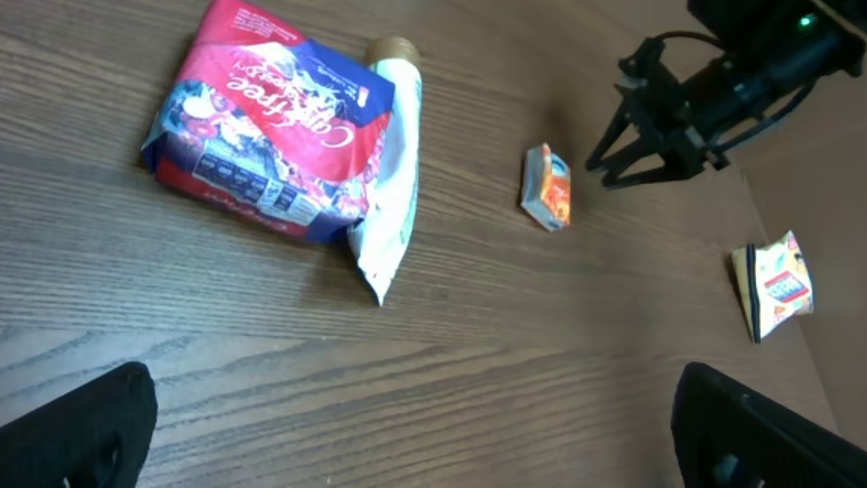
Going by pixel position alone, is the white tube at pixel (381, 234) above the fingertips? yes
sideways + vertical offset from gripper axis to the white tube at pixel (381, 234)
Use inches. 0.6 inches to the left, then 3.3 inches down
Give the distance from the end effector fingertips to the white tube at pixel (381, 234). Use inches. ~9.2 inches
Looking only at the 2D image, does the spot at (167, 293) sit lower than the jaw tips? no
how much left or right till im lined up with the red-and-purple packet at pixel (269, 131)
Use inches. 3.1 inches to the left
